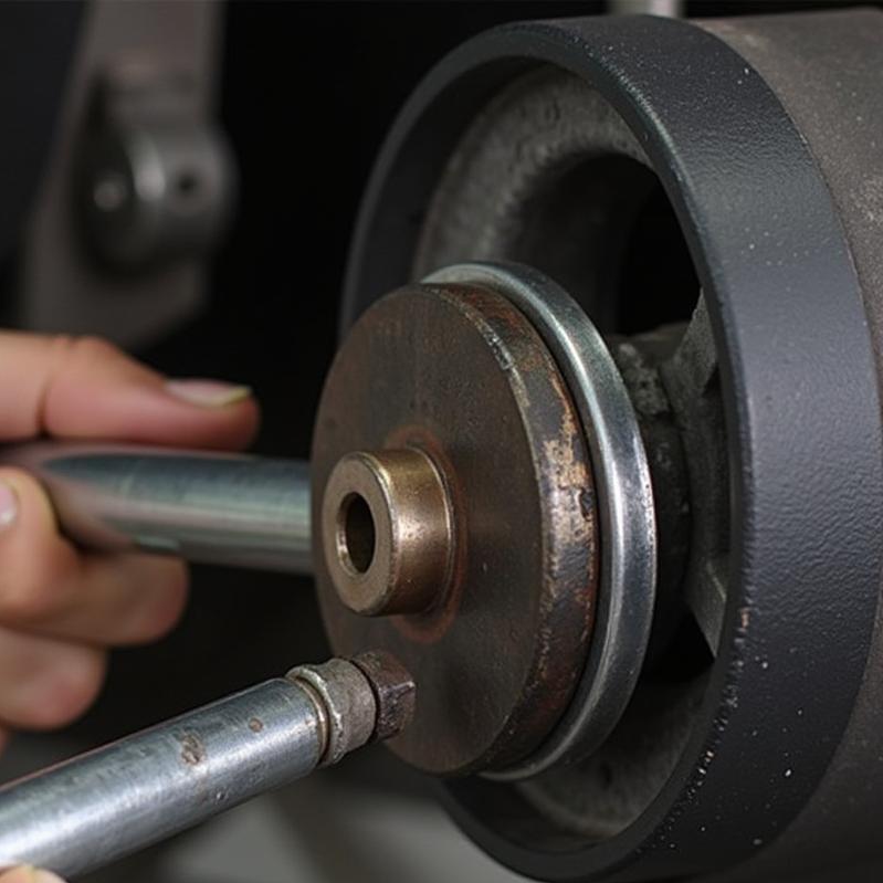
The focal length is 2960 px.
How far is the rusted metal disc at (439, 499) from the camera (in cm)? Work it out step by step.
Edges: (454, 286), (454, 774)
Real size ≈ 7.9 cm
Size in pixels = 774 - 286 = 488 px
Depth = focal length × real size / size in pixels = 2960 × 7.9 / 488 = 47.9 cm
